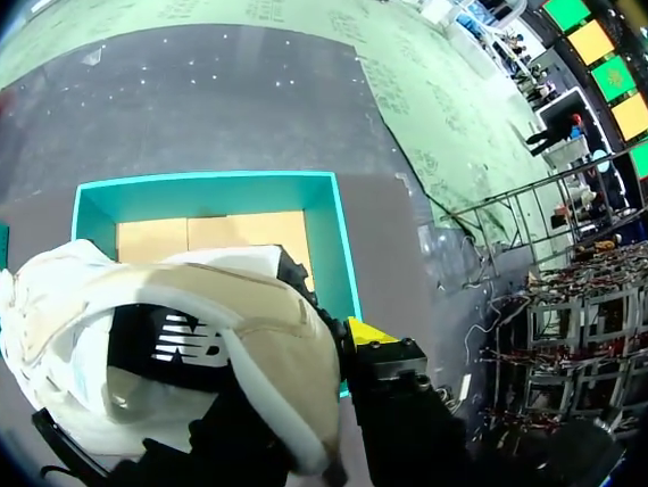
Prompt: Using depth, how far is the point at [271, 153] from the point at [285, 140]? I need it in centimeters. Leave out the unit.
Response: 13.4

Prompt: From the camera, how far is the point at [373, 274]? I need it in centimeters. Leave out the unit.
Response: 47.9

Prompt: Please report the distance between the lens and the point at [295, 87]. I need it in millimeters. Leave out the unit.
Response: 1437

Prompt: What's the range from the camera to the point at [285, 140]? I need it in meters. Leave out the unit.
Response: 1.321

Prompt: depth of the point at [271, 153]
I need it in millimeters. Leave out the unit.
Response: 1268

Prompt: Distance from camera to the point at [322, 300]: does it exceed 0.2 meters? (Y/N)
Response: Y

